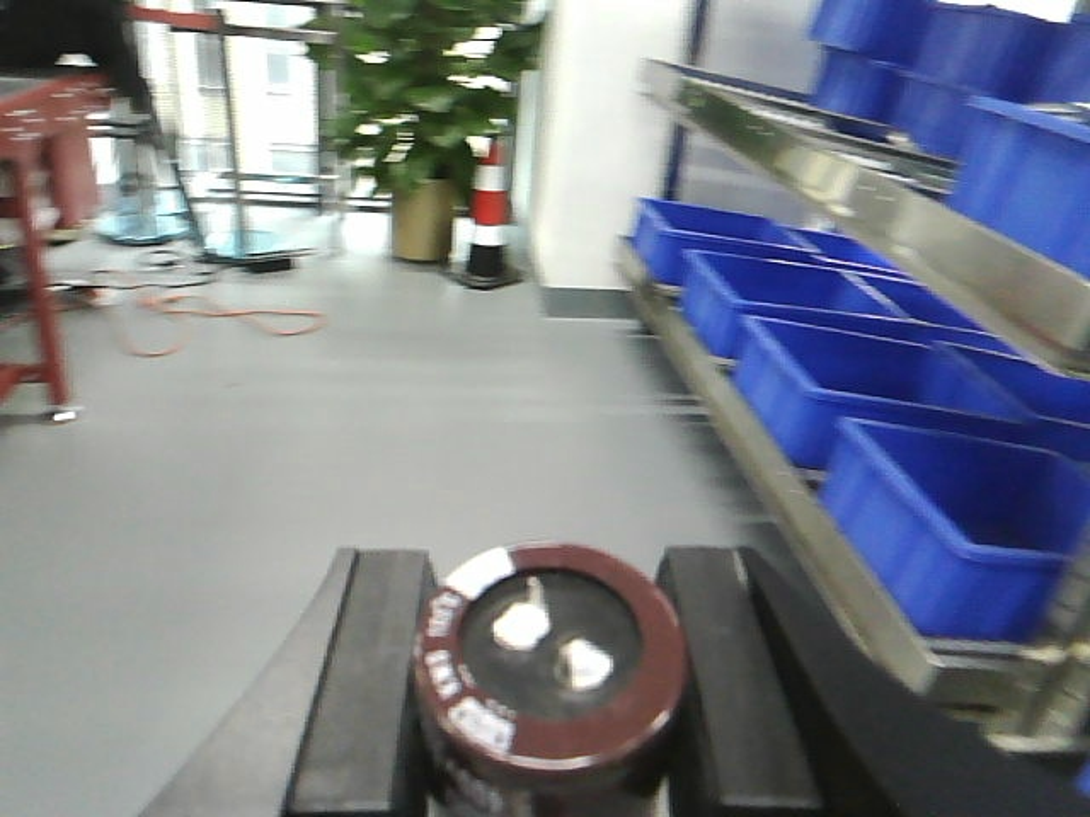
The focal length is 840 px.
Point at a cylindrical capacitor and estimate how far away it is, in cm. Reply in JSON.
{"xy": [550, 664], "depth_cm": 9.8}
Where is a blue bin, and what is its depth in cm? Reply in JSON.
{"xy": [932, 537], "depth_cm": 118.9}
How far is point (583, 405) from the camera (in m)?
2.338
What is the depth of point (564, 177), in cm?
273.3
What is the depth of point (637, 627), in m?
0.103
